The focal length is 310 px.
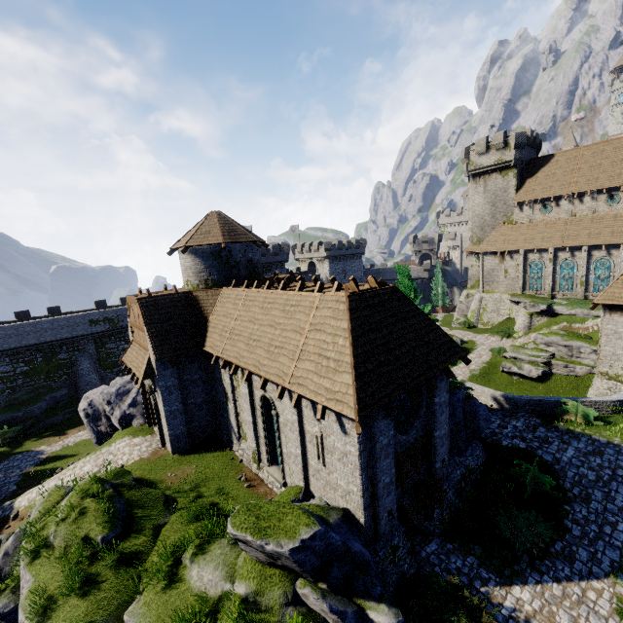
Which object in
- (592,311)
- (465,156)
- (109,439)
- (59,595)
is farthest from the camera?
(465,156)

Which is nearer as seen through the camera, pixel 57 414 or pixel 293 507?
pixel 293 507

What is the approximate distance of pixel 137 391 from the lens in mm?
23562

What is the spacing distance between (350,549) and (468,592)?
5264 millimetres

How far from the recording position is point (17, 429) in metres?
29.6

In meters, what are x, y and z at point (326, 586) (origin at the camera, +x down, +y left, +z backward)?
(8.03, -0.44, -9.09)

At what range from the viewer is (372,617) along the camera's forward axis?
8828mm

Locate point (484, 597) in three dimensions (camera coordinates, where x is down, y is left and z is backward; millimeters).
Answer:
(10089, -6102, -11000)

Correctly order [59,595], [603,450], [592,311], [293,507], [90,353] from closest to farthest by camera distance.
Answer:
[293,507] < [59,595] < [603,450] < [592,311] < [90,353]

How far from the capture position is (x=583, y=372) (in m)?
25.1

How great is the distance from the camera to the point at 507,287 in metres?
40.9

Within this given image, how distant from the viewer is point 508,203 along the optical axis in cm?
4166

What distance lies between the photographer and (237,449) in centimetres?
1747

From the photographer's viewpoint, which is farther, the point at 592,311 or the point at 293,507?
the point at 592,311

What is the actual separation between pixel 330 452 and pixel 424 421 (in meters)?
4.31

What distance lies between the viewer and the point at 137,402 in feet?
75.5

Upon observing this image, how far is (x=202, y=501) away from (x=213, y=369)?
7.01 meters

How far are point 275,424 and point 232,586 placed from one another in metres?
5.59

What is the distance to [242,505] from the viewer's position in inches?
378

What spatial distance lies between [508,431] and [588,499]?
4.25 m

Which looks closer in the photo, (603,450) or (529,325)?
(603,450)

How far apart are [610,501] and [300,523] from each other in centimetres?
1410

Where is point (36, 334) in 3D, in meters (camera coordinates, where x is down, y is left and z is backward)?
(2.58, 31.04, -35.16)
